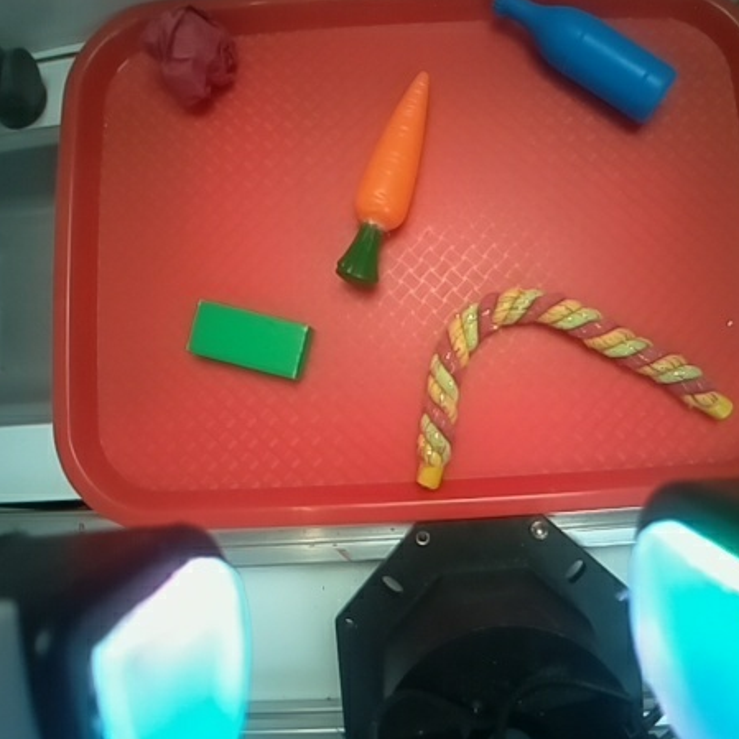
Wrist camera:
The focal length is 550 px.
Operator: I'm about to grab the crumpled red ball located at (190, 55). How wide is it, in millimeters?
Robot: 53 millimeters.
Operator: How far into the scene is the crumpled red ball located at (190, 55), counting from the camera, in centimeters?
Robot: 28.7 centimeters.
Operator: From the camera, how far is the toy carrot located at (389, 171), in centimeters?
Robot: 29.1 centimeters.
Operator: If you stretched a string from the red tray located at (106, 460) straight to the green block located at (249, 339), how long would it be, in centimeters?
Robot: 10.5 centimeters.
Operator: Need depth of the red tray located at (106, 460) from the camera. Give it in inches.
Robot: 11.4 inches.
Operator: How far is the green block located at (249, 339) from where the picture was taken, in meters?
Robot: 0.288 meters.
